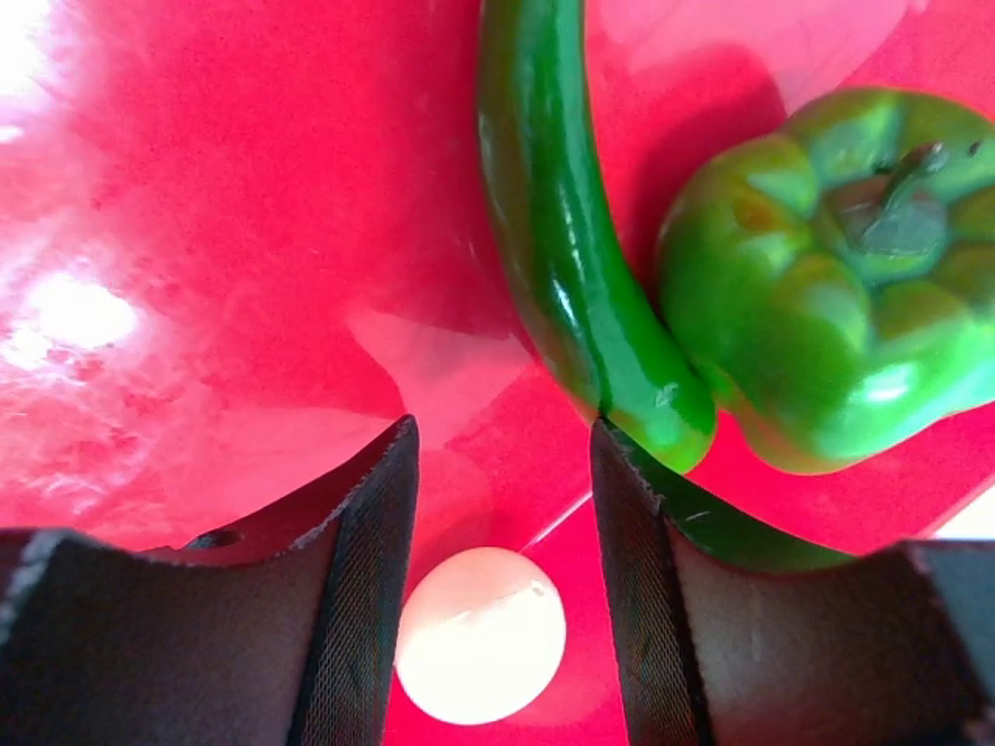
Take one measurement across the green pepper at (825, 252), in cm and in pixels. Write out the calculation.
True span ≈ 8.8 cm
Endpoints: (825, 97), (825, 471)
Span in pixels = 471 − 97 = 374 px
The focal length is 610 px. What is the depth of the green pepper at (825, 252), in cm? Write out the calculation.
Distance = focal length × true span / span in pixels = 610 × 8.8 / 374 = 14.4 cm
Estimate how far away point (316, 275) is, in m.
0.135
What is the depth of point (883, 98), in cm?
13.8
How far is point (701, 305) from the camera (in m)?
0.140
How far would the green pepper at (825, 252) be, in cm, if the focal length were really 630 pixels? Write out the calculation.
Distance = focal length × true span / span in pixels = 630 × 8.8 / 374 = 14.8 cm
